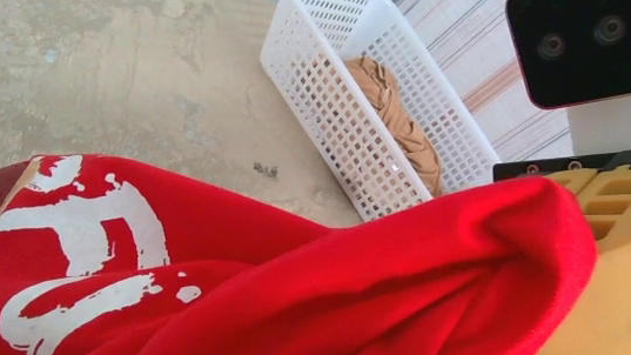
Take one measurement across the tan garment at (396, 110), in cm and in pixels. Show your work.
True span ~ 19.9 cm
Edge pixels: (361, 58), (440, 176)
Span in the image = sqrt((440 - 361)**2 + (176 - 58)**2) = 142 px
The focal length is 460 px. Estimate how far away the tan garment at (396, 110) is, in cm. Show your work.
Distance from the camera = focal length * true span / span in the image = 460 * 19.9 / 142 = 64.5 cm
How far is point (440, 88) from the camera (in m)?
0.65
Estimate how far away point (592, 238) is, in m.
0.09
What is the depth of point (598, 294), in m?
0.10
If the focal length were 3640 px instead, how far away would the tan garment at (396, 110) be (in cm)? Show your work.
Distance from the camera = focal length * true span / span in the image = 3640 * 19.9 / 142 = 510.1 cm
